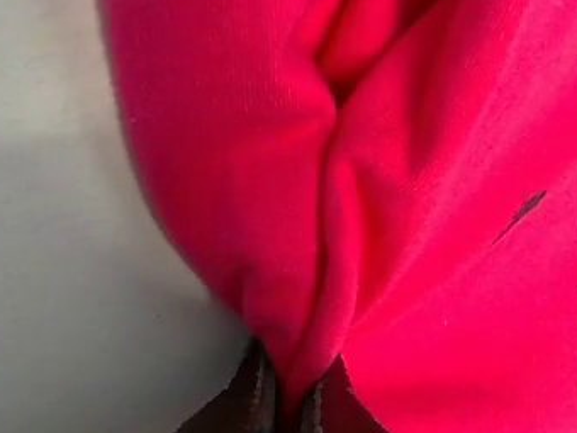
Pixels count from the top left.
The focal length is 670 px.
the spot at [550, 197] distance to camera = 214 mm
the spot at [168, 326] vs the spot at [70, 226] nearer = The spot at [70, 226]
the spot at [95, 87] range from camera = 103 mm
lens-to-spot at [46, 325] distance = 109 mm
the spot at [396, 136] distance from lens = 125 mm
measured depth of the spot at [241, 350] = 145 mm
